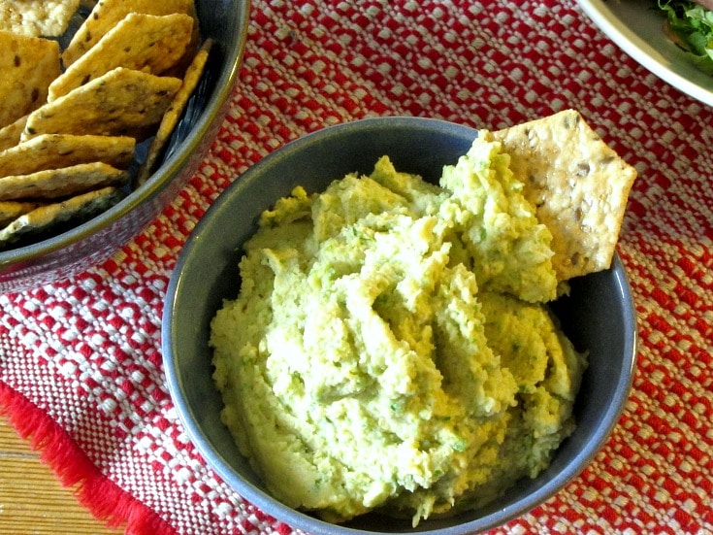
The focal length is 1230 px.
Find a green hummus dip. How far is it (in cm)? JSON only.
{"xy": [397, 344], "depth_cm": 29.7}
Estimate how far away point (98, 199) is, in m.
0.308
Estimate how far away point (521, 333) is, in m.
0.317
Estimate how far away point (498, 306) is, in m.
0.320
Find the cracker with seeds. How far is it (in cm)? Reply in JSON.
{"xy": [571, 187], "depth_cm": 32.1}
